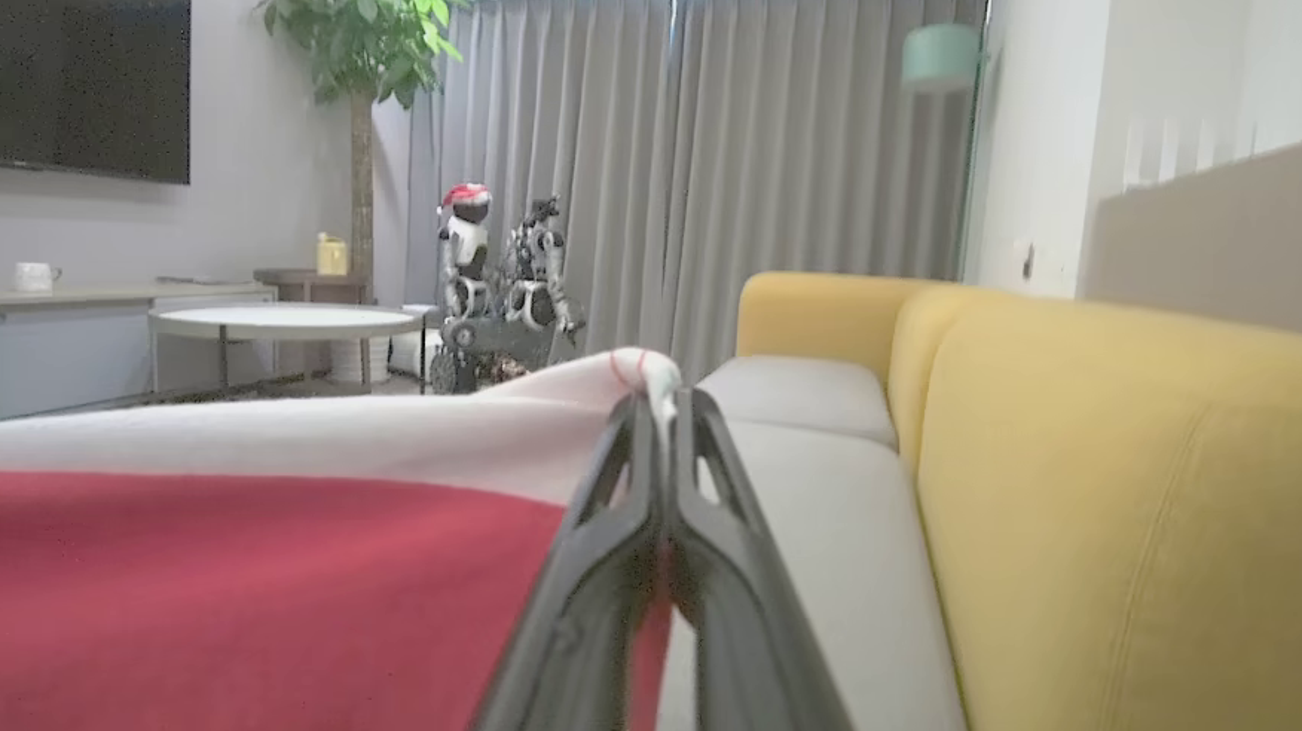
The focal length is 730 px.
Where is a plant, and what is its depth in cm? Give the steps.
Pixel: (369, 20)
Edges: (265, 24), (442, 33)
Size in pixels = √((442 − 265)² + (33 − 24)²) = 177 px
Actual size ≈ 75.9 cm
Distance from the camera = focal length × actual size ÷ size in pixels = 730 × 75.9 ÷ 177 = 313.0 cm
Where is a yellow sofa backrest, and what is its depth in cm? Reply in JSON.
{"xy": [1268, 525], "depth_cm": 38.7}
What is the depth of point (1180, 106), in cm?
151.5
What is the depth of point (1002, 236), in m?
2.516
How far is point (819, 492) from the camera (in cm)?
114.6
